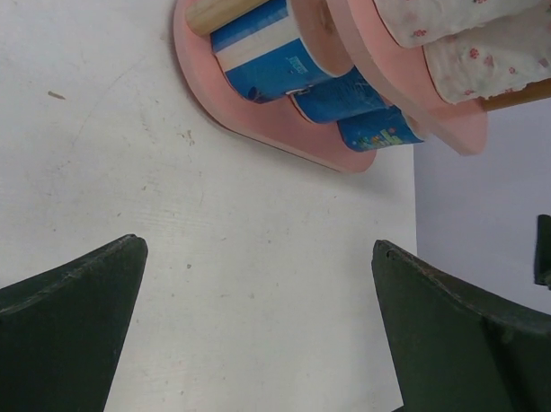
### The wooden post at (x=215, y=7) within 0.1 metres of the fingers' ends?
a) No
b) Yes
a

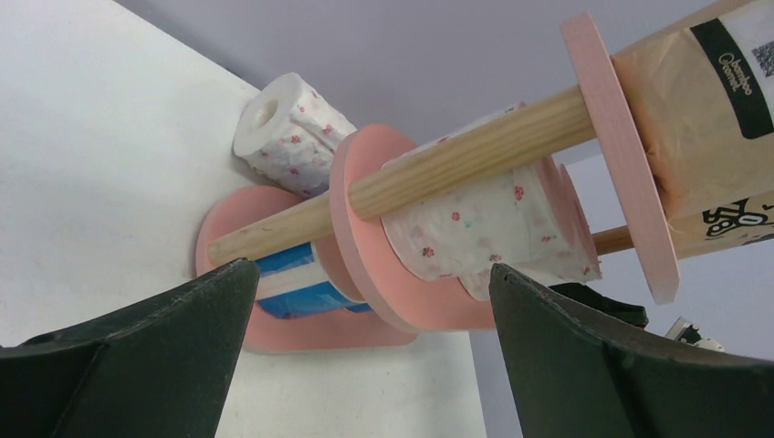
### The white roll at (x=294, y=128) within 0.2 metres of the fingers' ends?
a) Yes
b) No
b

